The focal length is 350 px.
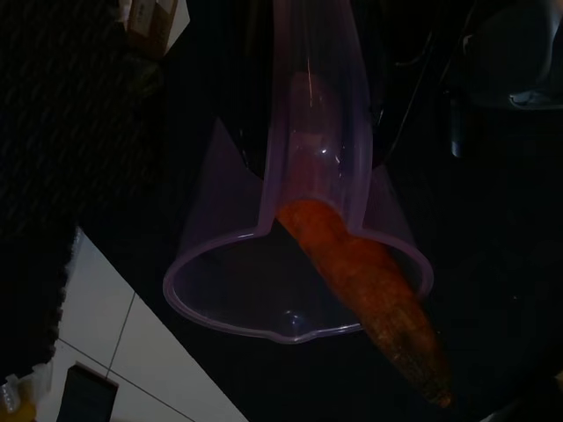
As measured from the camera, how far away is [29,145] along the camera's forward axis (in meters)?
0.579

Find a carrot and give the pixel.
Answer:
(369, 300)

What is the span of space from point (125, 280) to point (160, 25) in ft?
1.962

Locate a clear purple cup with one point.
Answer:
[299,273]

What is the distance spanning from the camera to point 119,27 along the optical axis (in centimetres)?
66.1

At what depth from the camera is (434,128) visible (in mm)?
626

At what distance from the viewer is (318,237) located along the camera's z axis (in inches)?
4.43

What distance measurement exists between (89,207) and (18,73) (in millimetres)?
272

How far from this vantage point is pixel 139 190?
0.778 metres

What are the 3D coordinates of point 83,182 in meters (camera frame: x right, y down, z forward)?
(-0.386, -0.066, 0.675)

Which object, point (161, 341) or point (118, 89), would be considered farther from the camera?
point (161, 341)

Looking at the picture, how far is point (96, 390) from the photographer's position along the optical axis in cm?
90.9

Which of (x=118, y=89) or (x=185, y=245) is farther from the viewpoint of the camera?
(x=118, y=89)

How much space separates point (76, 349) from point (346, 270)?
1.056 meters

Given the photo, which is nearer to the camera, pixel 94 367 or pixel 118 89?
pixel 118 89

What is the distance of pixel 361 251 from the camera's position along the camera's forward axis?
0.116 m

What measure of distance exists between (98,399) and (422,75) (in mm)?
1110

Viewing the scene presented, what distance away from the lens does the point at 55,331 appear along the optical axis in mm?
937

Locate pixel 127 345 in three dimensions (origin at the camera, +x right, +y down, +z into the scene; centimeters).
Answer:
(-39.7, 33.3, 89.3)
